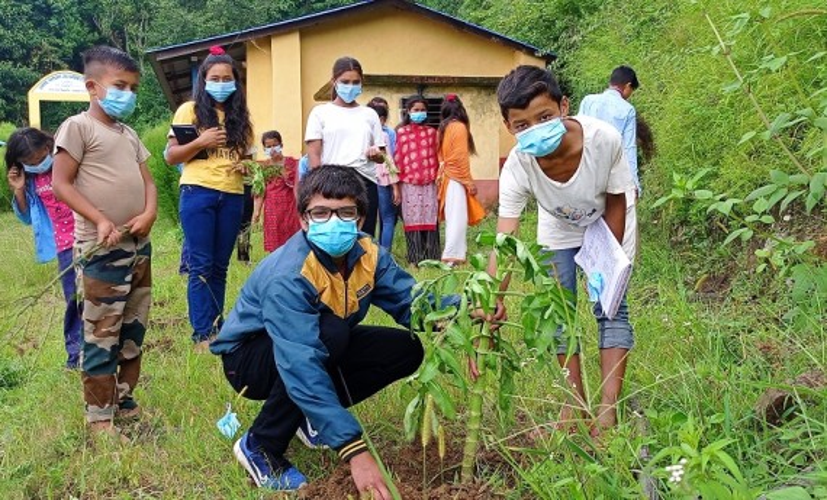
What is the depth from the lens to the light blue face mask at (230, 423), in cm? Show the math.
Opposite edges: (229, 403), (231, 438)
Actual span across the view: about 13.2 cm
Apparent span = sqrt((231 - 229)^2 + (438 - 403)^2) = 35 px
Focal length: about 790 px
Depth = focal length * actual span / apparent span = 790 * 13.2 / 35 = 297.9 cm
